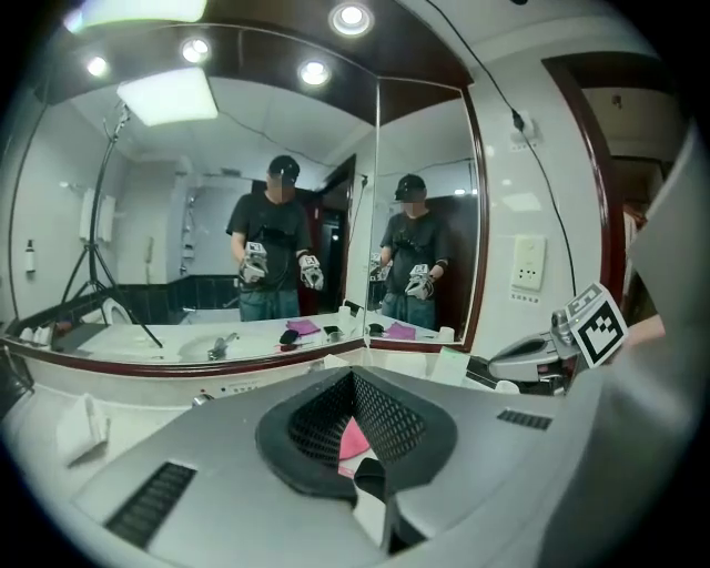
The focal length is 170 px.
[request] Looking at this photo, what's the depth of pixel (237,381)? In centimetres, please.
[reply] 32.7 cm
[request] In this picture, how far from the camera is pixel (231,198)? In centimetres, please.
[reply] 170.2 cm
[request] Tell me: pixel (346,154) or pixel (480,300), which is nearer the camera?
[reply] pixel (480,300)
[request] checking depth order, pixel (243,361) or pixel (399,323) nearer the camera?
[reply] pixel (243,361)
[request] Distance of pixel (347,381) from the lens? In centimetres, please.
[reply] 9.7 cm
